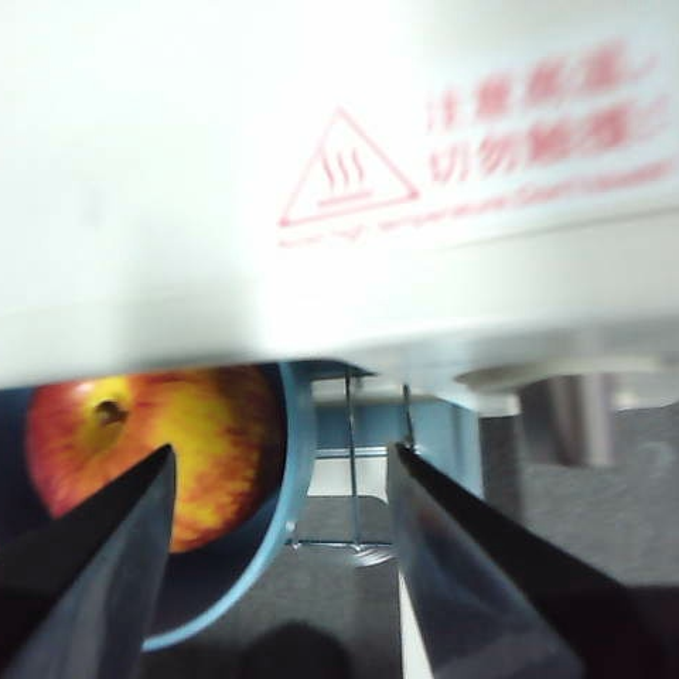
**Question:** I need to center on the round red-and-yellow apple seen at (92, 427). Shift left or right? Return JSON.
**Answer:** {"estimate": "left"}

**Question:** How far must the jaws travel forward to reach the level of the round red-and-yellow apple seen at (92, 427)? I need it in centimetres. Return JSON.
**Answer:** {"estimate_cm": 4.3}

